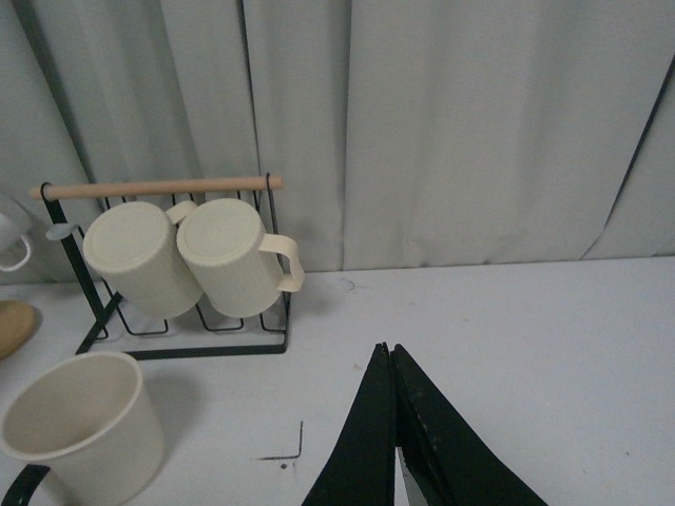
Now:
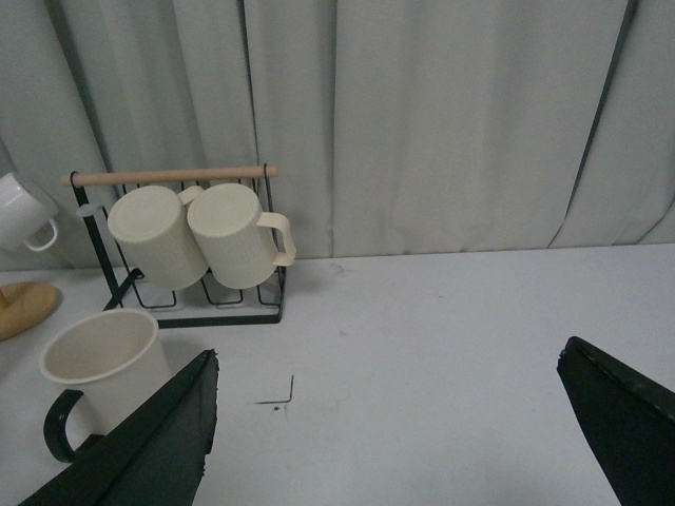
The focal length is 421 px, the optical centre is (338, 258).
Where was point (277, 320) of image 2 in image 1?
[283, 350]
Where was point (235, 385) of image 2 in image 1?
[236, 434]
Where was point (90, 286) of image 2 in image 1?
[72, 305]
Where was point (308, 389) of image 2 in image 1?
[320, 440]
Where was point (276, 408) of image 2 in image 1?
[284, 466]
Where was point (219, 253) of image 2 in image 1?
[215, 282]
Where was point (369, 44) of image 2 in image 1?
[391, 32]
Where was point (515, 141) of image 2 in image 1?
[554, 144]
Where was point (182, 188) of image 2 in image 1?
[173, 202]
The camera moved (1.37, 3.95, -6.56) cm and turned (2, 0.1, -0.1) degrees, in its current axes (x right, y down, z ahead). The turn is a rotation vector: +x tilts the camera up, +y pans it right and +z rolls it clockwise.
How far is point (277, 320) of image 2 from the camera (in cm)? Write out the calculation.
Match in image 1: (283, 350)
Lens distortion: small
Without the rotation = (283, 350) rotated by (-2, -0.1, 0.1) degrees = (282, 365)
Shift in y = 365 - 320 = 45 px
Pixels from centre = 365 - 258 = 107 px
Depth = (focal length × move down - pixels from centre × move ahead) / shift = (421 × 3.95 - 107 × (-6.56)) / 45 = (1662.95 - (-701.92)) / 45 = 2364.87 / 45 = 52.6 cm
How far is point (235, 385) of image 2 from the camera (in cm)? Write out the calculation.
Match in image 1: (236, 434)
Lens distortion: small
Without the rotation = (236, 434) rotated by (-2, -0.1, 0.1) degrees = (233, 451)
Shift in y = 451 - 385 = 66 px
Pixels from centre = 451 - 258 = 193 px
Depth = (focal length × move down - pixels from centre × move ahead) / shift = (421 × 3.95 - 193 × (-6.56)) / 66 = (1662.95 - (-1266.08)) / 66 = 2929.03 / 66 = 44.4 cm
